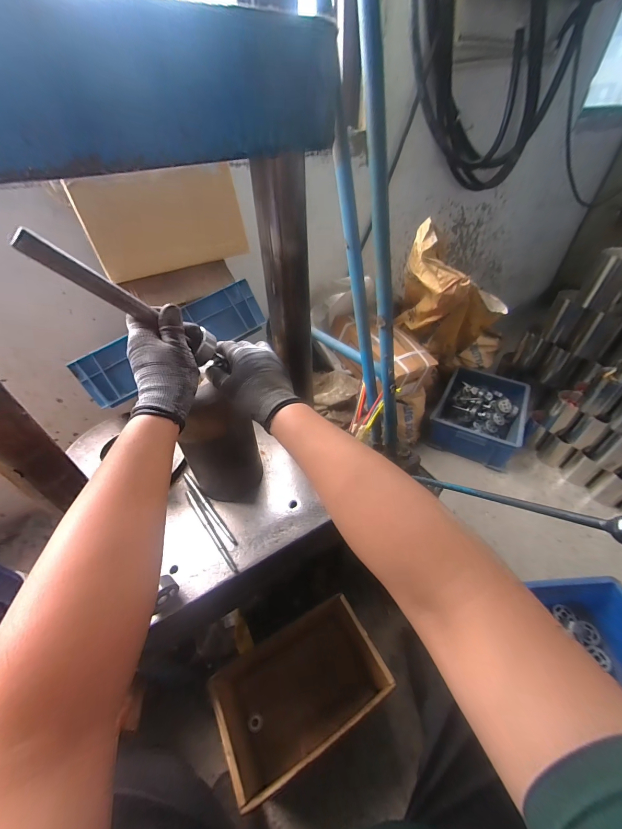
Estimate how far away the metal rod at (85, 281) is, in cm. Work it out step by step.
Edge pixels: (14, 234), (156, 320)
Real size ≈ 17.2 cm
Apparent size = √((156 - 14)² + (320 - 234)²) = 166 px
Focal length ≈ 310 px
Distance = focal length × real size / apparent size = 310 × 17.2 / 166 = 32.1 cm
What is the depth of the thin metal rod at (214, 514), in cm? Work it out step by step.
Edge pixels: (184, 474), (235, 546)
Real size ≈ 16.8 cm
Apparent size = √((235 - 184)² + (546 - 474)²) = 88 px
Distance = focal length × real size / apparent size = 310 × 16.8 / 88 = 59.2 cm
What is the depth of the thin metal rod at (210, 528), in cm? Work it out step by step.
Edge pixels: (186, 491), (237, 572)
Real size ≈ 17.3 cm
Apparent size = √((237 - 186)² + (572 - 491)²) = 96 px
Distance = focal length × real size / apparent size = 310 × 17.3 / 96 = 55.9 cm
